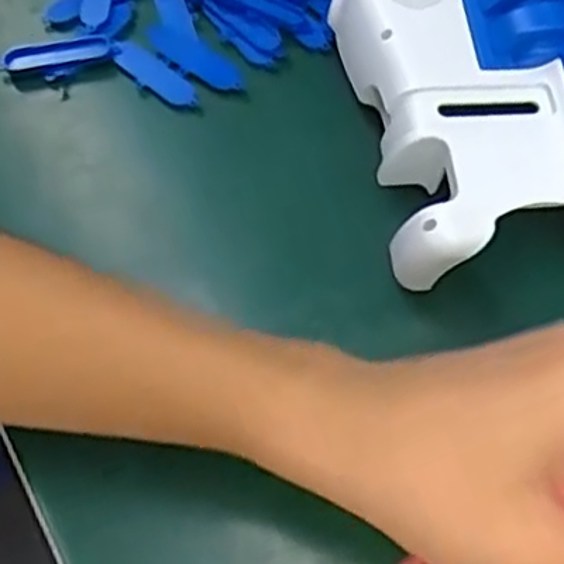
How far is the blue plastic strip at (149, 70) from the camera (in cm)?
45.0
